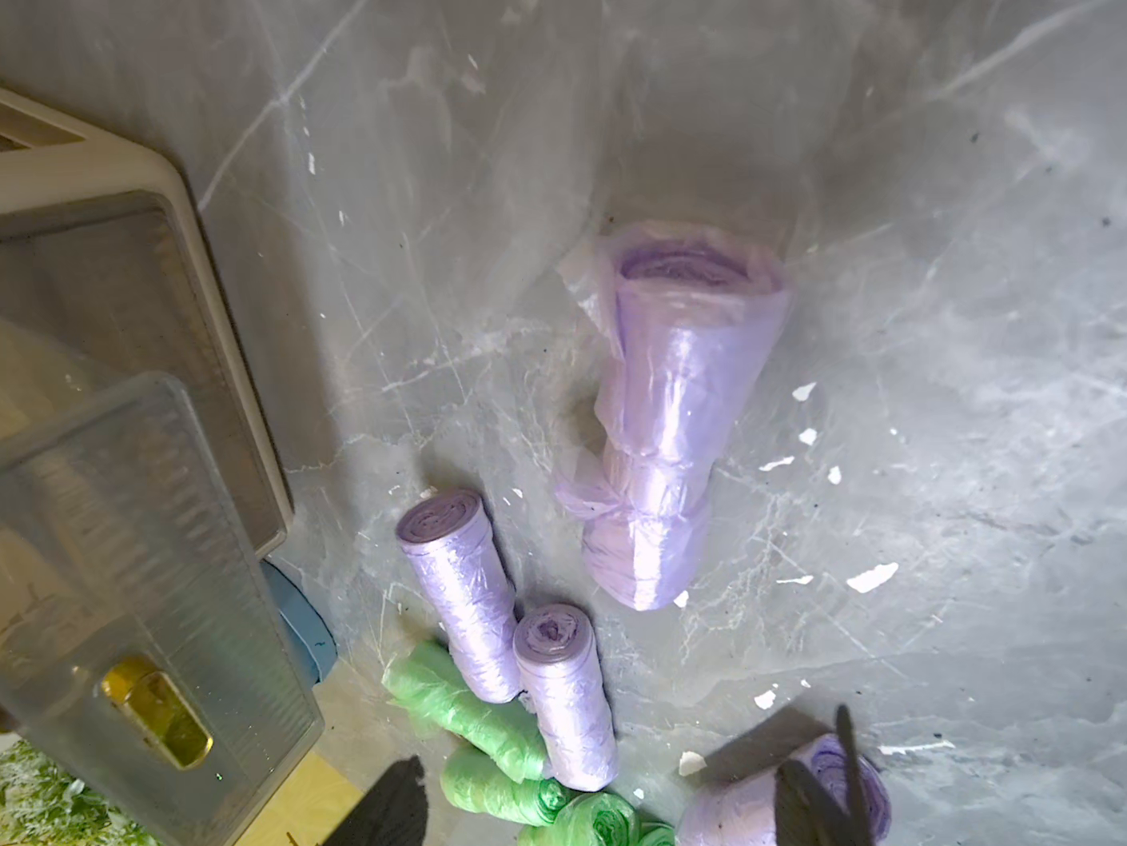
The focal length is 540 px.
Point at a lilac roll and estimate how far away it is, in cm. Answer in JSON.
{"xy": [444, 531], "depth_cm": 22.2}
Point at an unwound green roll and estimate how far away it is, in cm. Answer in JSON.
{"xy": [481, 791], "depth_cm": 36.5}
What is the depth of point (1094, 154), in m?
0.099
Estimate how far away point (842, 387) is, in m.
0.142
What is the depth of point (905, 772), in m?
0.205
